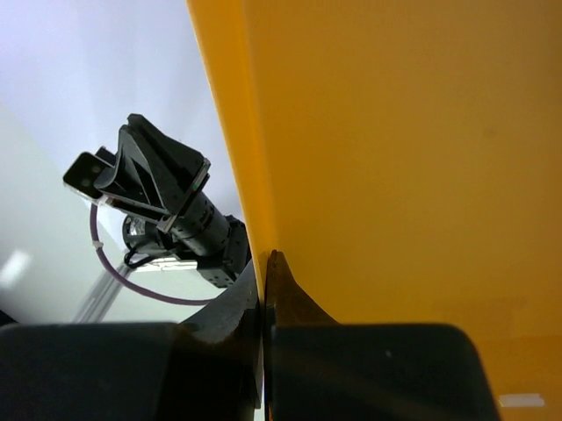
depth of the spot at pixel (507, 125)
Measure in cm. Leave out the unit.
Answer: 14.5
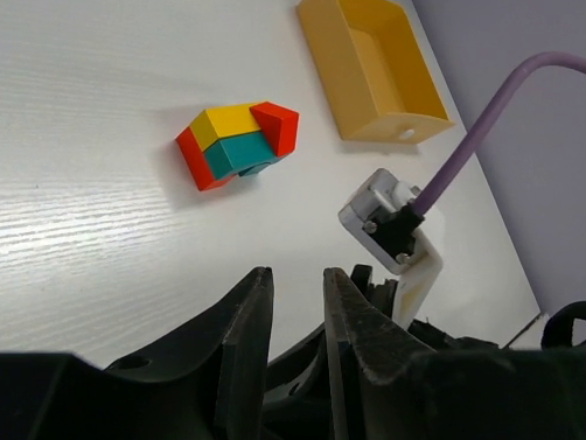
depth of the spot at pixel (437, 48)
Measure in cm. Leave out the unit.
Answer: 90.0
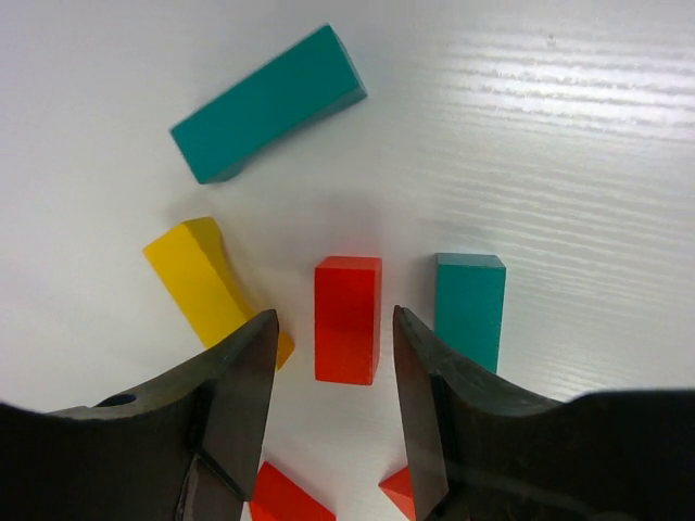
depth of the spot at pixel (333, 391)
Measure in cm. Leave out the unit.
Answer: 20.8
